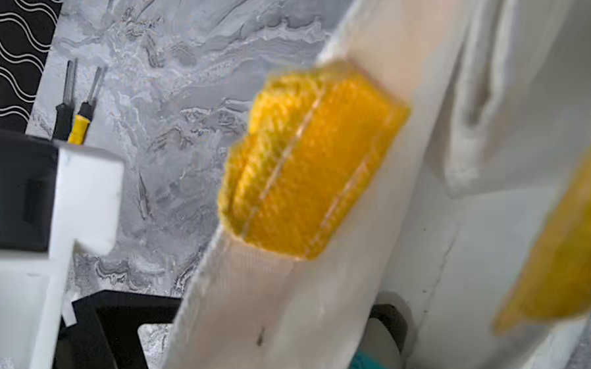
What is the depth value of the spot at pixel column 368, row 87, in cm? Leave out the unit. 8.5
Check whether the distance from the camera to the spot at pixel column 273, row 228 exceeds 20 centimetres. No
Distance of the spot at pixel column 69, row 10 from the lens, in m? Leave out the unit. 0.615
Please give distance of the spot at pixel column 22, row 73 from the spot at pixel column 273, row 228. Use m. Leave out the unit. 0.770
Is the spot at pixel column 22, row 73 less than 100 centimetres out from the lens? Yes
